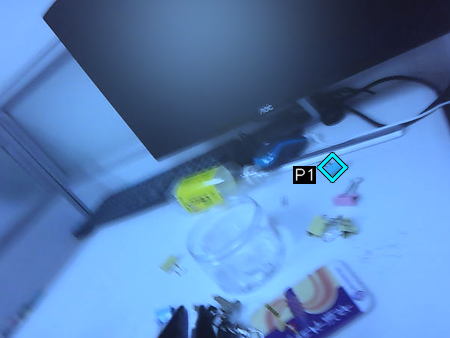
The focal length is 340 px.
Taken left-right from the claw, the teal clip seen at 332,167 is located 14.6 centimetres to the right.
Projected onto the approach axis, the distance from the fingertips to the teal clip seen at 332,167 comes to 33.8 centimetres.
